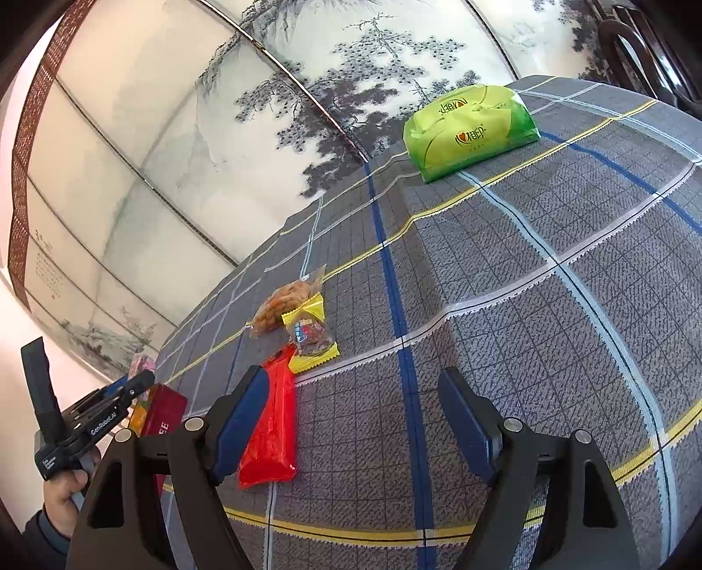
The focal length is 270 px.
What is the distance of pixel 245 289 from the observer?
1.419 ft

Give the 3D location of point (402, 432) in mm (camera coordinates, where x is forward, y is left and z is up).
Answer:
(120, -25, -67)

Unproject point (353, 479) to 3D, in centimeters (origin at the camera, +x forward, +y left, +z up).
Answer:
(11.7, -0.1, -9.5)

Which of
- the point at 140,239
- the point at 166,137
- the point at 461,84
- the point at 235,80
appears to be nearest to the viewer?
the point at 235,80

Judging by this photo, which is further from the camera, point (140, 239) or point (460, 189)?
point (140, 239)

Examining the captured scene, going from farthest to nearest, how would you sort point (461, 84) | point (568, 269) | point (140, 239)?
point (140, 239), point (461, 84), point (568, 269)

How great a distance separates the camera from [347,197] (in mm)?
393

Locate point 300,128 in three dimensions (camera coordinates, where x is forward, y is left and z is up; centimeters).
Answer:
(52.3, 11.8, 38.6)

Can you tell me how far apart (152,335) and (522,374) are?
4.940ft

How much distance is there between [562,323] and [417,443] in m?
0.089

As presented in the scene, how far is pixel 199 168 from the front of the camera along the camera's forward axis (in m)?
0.571

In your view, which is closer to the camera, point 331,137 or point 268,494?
point 268,494

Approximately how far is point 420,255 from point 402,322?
5.2 cm

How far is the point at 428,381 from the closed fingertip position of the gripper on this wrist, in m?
0.038

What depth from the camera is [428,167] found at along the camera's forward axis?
239 millimetres

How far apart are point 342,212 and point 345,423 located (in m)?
0.286

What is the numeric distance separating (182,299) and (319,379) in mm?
939

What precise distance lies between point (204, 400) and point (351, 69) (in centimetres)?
67.3

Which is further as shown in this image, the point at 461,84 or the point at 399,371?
the point at 461,84

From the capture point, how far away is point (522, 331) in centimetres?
11.1

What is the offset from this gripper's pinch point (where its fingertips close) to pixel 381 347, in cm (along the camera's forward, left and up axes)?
(3.7, -1.7, 0.5)

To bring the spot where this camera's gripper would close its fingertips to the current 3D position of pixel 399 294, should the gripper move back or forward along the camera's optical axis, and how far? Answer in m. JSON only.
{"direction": "forward", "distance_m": 0.056}

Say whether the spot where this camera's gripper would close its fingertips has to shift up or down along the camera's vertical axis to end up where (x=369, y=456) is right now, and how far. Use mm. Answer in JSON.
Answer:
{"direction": "down", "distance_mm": 46}

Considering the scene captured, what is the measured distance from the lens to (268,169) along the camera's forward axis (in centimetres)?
59.0

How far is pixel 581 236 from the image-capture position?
0.111 m

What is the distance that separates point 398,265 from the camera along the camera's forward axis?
0.675ft

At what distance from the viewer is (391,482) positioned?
104mm
